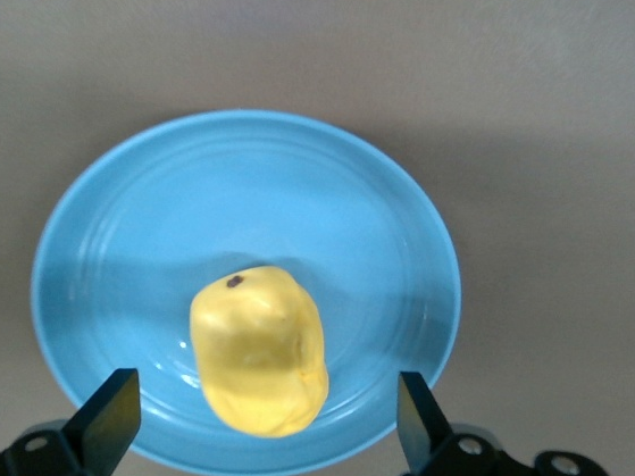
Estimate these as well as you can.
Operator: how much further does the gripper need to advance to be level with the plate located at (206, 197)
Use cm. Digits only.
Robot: 4.3
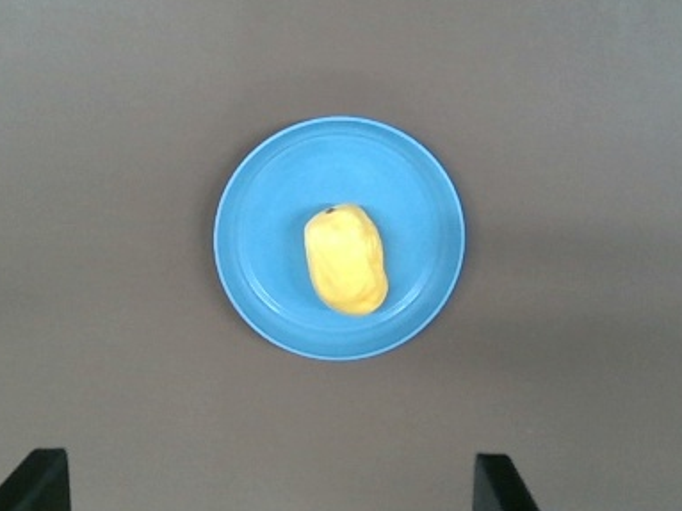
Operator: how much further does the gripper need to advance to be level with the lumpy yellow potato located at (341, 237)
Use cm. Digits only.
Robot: 35.7
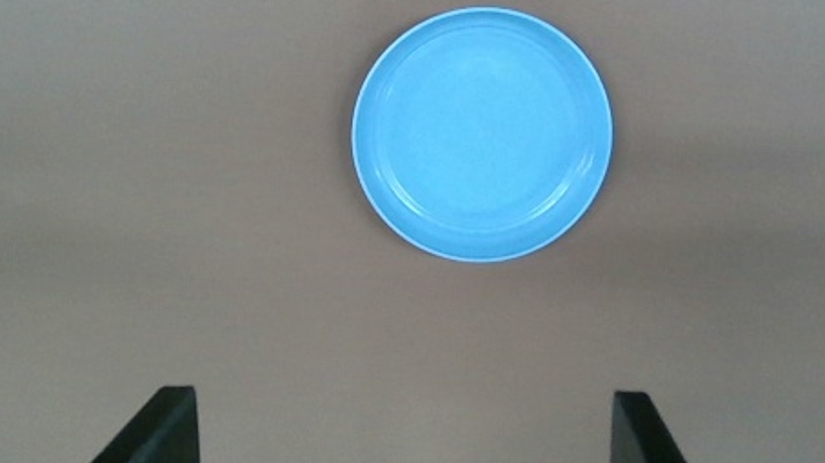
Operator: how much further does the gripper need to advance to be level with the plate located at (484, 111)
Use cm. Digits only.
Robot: 38.7
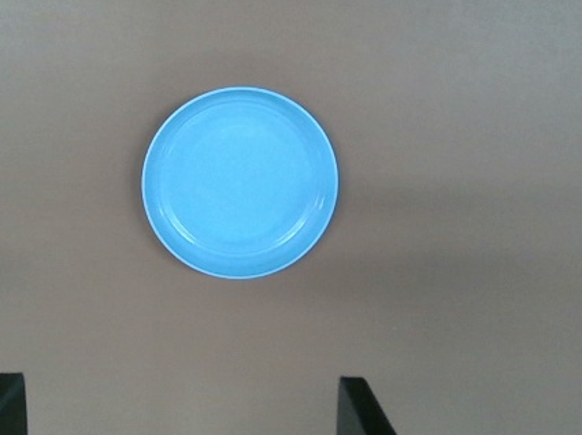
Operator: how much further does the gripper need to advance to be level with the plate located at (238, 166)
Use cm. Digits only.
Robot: 38.7
